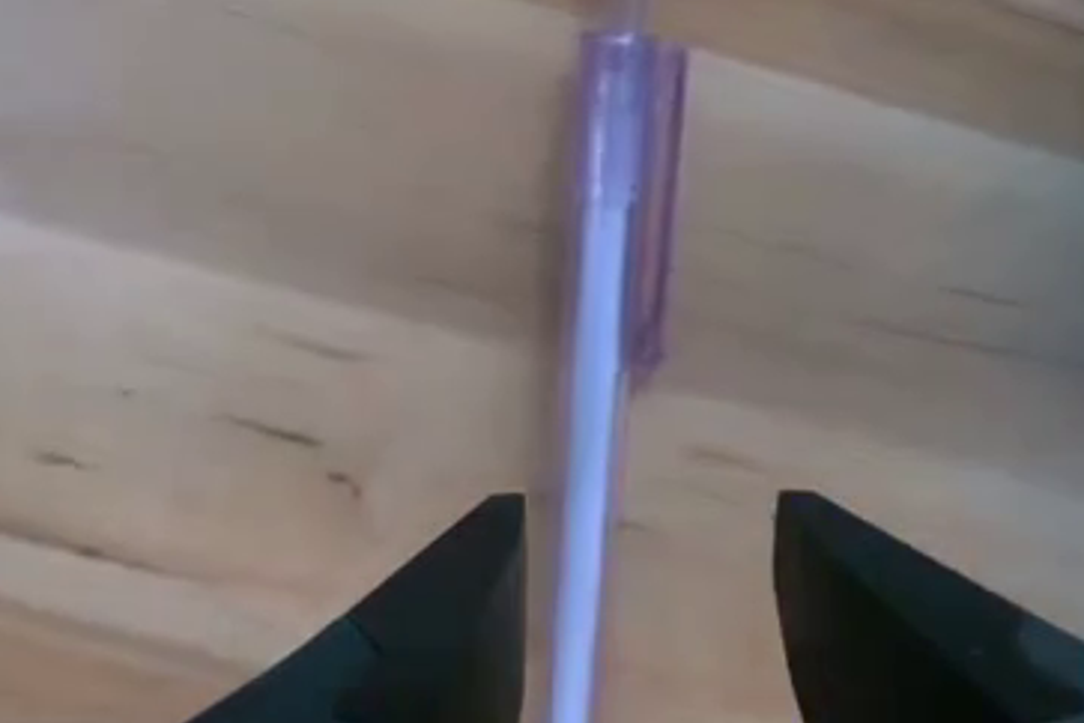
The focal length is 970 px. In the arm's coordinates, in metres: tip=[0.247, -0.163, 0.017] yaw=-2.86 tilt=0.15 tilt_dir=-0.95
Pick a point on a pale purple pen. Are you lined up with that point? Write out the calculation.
Pale purple pen: pixel (628, 61)
Spot straight below the gripper: (657, 453)
Offset right in the picture ~ -0.005 m
Offset up in the picture ~ 0.052 m
Picture right, in the arm's axes = (cos(yaw), sin(yaw)) = (cos(-2.86), sin(-2.86)) = (-0.961, -0.278)
Picture up, in the arm's axes = (-sin(yaw), cos(yaw)) = (0.278, -0.961)
Move = offset right * picture right + offset up * picture up = -0.005 * (-0.961, -0.278) + 0.052 * (0.278, -0.961) = (0.019, -0.049) m
Goal = tip + move = (0.247, -0.163) + (0.019, -0.049) = (0.266, -0.212) m
Distance to move = sqrt(0.019**2 + (-0.049)**2) = 0.053 m
Lined up (within 0.02 m)? 0.053 >= 0.02, so no
